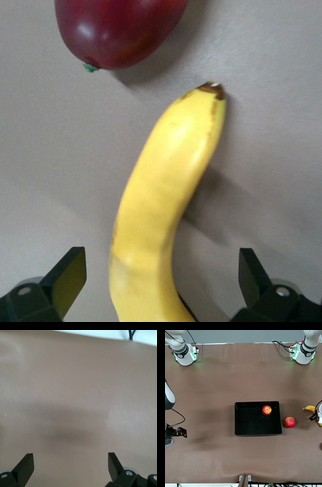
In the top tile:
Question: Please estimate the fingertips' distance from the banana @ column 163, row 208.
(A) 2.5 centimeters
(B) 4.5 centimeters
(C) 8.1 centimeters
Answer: B

